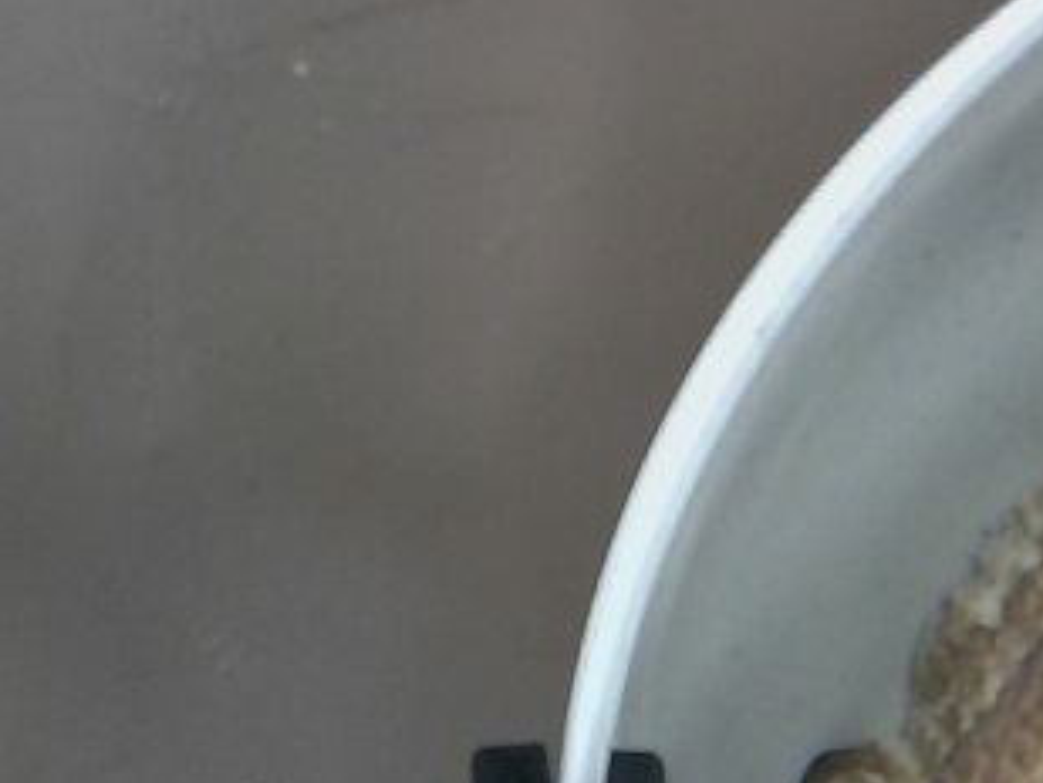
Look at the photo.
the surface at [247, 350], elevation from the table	0.0 centimetres
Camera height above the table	18.1 centimetres
